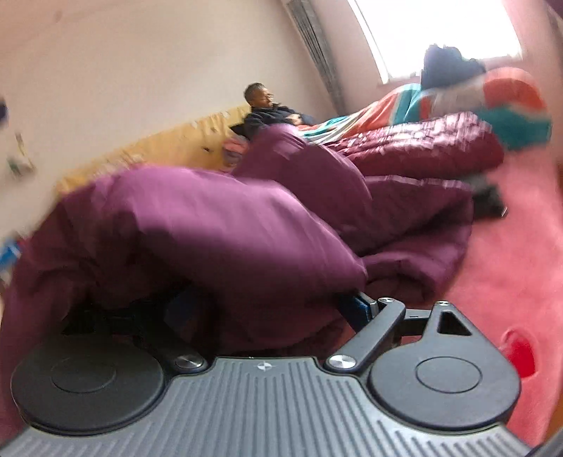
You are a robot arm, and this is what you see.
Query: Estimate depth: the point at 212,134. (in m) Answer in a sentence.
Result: Relative to the camera, the point at 212,134 sits at a depth of 1.79m.
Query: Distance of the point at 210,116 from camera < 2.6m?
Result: yes
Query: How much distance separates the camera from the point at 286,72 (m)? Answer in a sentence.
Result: From the viewpoint of this photo, the point at 286,72 is 2.12m away.
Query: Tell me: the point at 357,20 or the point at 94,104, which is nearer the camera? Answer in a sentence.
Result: In this photo, of the point at 357,20 and the point at 94,104, the one closer to the camera is the point at 94,104.
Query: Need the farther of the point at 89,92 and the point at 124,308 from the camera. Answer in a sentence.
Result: Of the point at 89,92 and the point at 124,308, the one sitting further away is the point at 89,92.
